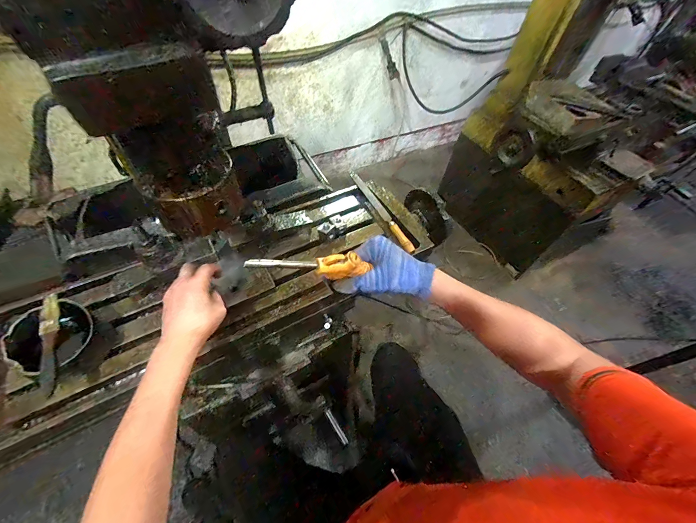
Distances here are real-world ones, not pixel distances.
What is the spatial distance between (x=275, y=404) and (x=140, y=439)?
1.221 feet

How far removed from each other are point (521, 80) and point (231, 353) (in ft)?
4.995

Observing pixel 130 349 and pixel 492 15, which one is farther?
pixel 492 15

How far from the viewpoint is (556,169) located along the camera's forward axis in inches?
48.89

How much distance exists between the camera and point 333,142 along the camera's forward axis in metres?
1.907

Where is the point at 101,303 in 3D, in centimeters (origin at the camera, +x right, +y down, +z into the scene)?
(-39.1, 6.7, 46.9)

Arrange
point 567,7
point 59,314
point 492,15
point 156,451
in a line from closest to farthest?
1. point 156,451
2. point 59,314
3. point 567,7
4. point 492,15

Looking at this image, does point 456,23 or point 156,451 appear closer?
point 156,451

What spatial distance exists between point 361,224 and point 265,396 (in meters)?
0.410

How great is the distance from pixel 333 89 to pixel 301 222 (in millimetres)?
1375

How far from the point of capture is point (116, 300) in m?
0.487

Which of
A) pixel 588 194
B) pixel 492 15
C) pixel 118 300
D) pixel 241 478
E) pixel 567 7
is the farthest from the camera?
pixel 492 15

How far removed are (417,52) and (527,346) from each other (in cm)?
186.5

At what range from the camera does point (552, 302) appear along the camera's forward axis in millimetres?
1653

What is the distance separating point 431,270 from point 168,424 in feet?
1.082

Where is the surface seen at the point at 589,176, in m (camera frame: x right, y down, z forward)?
(1.002, -0.353, 1.227)

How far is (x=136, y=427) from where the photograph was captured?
27.6cm

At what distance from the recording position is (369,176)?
2.222 meters

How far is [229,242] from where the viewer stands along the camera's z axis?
0.543 meters

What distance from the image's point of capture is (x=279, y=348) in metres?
0.629

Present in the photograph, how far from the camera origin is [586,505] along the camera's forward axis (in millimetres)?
221

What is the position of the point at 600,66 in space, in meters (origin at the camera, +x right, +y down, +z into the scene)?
(0.858, -0.661, 1.003)

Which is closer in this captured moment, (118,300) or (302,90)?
(118,300)
